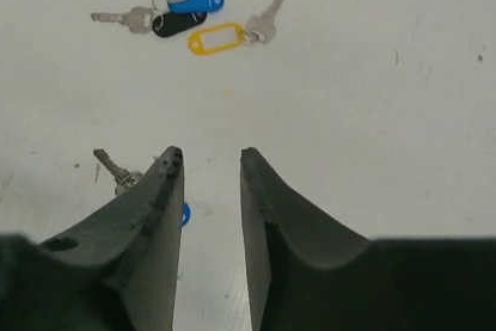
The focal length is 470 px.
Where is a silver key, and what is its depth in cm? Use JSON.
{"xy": [136, 20], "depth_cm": 39.4}
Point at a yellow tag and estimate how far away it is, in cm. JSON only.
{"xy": [206, 42], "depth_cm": 39.2}
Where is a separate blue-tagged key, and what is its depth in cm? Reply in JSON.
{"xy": [203, 2], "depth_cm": 39.8}
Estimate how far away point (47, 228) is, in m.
0.339
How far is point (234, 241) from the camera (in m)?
0.342
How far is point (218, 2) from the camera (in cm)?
39.9
